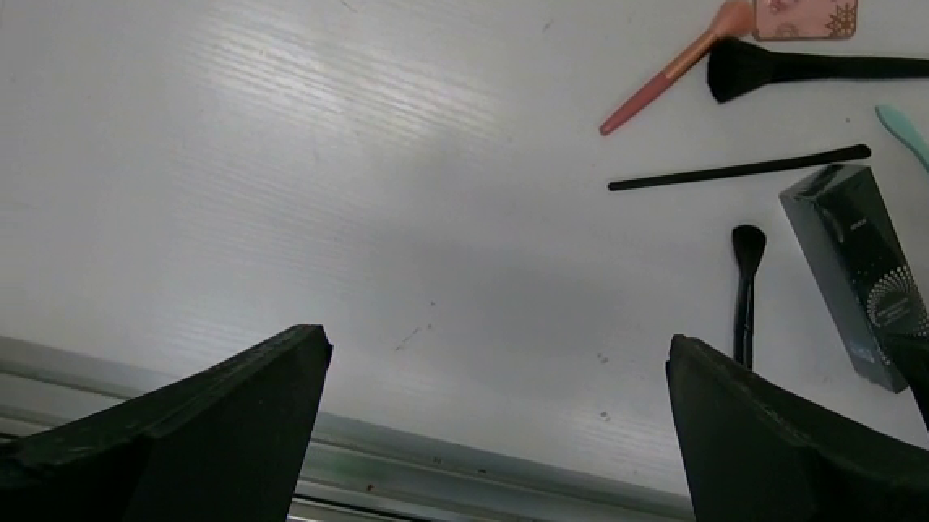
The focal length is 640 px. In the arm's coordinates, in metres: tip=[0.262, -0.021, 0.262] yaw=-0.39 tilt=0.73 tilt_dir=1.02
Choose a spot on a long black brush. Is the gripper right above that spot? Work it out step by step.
Long black brush: at (740, 68)
Going straight down, the gripper lands at: (454, 235)
Offset right in the image ≈ 0.178 m
Offset up in the image ≈ 0.103 m
Image right, in the arm's axes = (cos(yaw), sin(yaw)) = (cos(-0.39), sin(-0.39)) = (0.925, -0.380)
Image up, in the arm's axes = (-sin(yaw), cos(yaw)) = (0.380, 0.925)
Move = offset right × image right + offset up × image up = 0.178 × (0.925, -0.380) + 0.103 × (0.380, 0.925) = (0.204, 0.028) m
Target = tip + move = (0.262, -0.021) + (0.204, 0.028) = (0.466, 0.007) m
Length of the move = √(0.204² + 0.028²) = 0.206 m
Lined up (within 0.02 m)? 0.206 ≥ 0.02, so no
